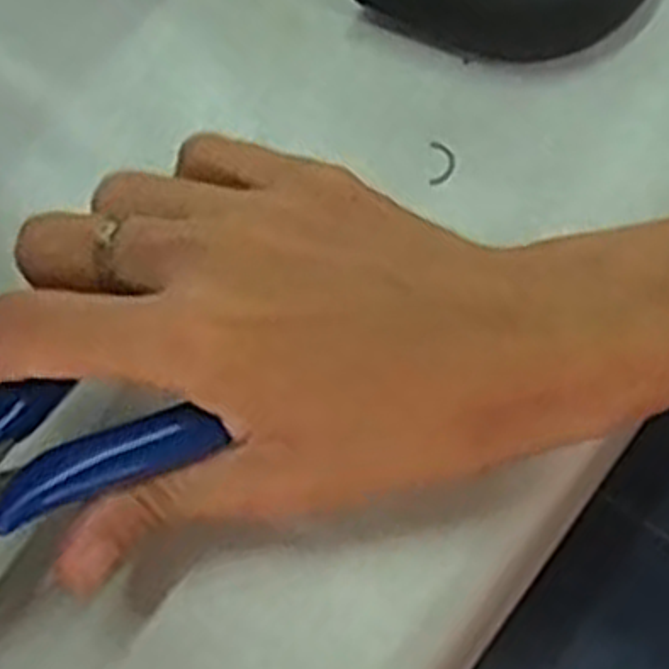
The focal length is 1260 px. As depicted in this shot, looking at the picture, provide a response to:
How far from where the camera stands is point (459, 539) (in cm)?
34.4

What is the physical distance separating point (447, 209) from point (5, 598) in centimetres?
16.6

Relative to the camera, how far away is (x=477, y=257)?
1.003 feet

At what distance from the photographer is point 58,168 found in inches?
15.47

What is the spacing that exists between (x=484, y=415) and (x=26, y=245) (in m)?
0.12

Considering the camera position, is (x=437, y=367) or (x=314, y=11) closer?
(x=437, y=367)

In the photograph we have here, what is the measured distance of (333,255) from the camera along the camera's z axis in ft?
0.97

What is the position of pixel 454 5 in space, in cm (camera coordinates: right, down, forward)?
(3.5, -9.5, 36.9)

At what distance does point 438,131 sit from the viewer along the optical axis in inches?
14.89

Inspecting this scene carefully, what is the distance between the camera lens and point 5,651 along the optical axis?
0.35 metres

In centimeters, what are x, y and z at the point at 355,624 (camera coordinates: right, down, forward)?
(0.6, 7.8, 33.8)

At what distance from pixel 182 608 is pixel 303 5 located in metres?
0.19

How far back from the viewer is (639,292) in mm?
292

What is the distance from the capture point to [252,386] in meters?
0.29

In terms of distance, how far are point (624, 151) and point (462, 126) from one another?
0.160 feet

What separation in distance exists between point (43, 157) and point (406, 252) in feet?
0.47

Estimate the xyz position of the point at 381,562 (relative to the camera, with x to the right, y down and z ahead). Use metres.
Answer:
(0.013, 0.062, 0.341)

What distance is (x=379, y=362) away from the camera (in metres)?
0.29
